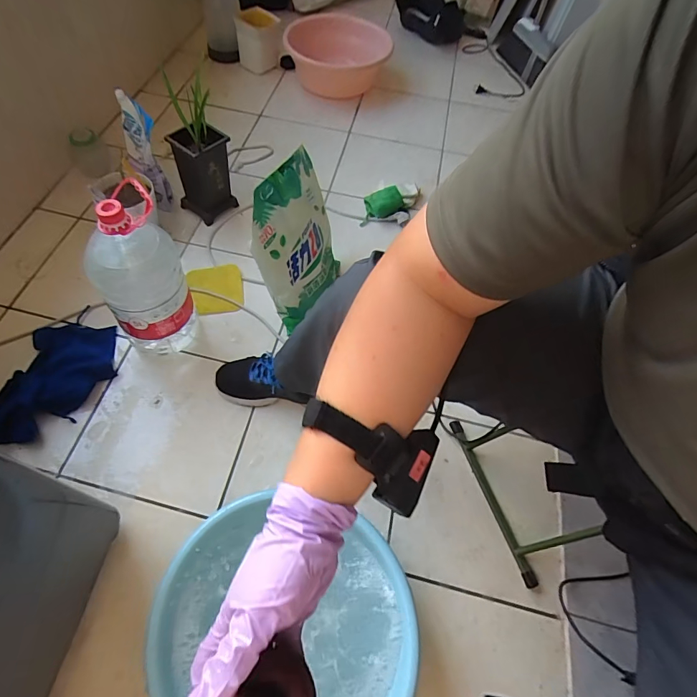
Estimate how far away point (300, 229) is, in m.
0.841
